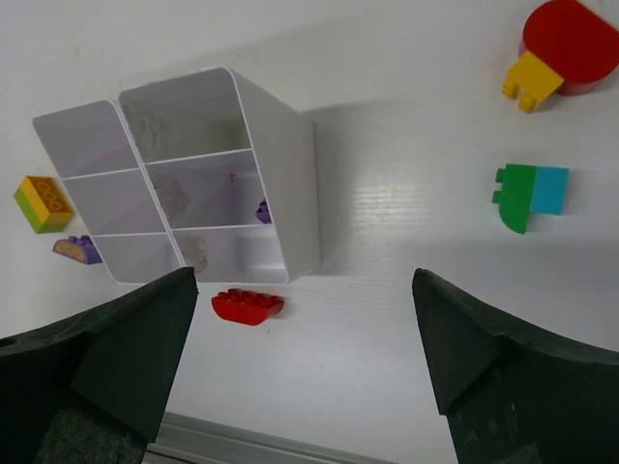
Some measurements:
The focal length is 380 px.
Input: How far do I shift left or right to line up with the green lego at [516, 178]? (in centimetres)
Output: 14.2 cm to the right
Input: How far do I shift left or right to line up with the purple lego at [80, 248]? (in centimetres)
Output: 26.9 cm to the left
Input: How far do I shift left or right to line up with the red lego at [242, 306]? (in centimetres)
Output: 6.5 cm to the left
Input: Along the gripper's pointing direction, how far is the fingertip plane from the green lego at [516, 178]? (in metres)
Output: 0.113 m
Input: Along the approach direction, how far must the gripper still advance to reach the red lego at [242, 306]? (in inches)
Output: 3.6 in
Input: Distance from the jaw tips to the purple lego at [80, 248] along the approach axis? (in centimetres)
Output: 17.9 cm
